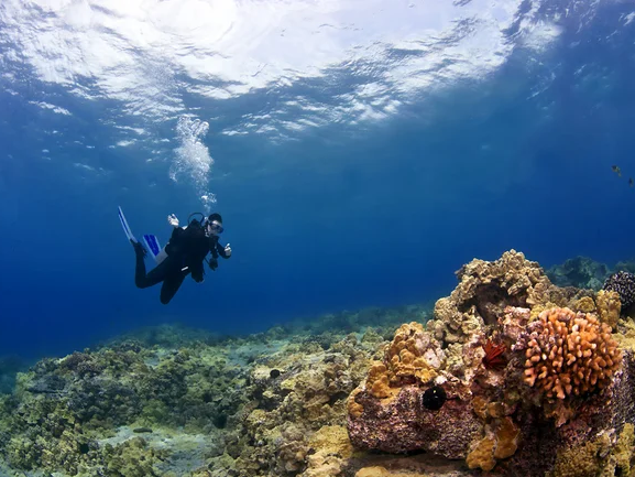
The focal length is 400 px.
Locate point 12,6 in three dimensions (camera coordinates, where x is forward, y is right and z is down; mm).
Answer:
(16498, -12802, -9751)

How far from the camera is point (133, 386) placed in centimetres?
920

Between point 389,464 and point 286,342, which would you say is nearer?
point 389,464

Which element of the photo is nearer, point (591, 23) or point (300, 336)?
point (300, 336)

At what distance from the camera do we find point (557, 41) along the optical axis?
24.7m

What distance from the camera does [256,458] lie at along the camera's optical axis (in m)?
5.37

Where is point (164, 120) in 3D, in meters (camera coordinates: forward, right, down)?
(28.25, -10.97, -8.44)

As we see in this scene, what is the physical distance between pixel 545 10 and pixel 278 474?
83.4 feet

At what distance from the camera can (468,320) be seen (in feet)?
18.5

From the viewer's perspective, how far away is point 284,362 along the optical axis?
338 inches

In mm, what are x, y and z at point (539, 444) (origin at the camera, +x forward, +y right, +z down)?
(3262, 1825, 1690)

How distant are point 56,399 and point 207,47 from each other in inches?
709

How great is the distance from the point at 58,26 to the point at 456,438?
22655 millimetres

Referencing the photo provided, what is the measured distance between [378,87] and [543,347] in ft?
88.4

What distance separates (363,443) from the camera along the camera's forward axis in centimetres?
382

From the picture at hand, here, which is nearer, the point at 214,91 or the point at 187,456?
the point at 187,456

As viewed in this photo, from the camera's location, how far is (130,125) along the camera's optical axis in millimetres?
28555

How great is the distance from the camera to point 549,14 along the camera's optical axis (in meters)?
21.6

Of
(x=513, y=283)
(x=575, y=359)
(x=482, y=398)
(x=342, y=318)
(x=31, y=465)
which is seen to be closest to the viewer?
(x=575, y=359)

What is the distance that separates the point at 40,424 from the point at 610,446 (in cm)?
956

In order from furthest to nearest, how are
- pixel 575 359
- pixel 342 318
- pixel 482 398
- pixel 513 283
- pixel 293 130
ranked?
pixel 293 130 > pixel 342 318 > pixel 513 283 > pixel 482 398 > pixel 575 359

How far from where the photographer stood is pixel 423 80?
1070 inches

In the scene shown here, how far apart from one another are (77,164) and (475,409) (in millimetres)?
40704
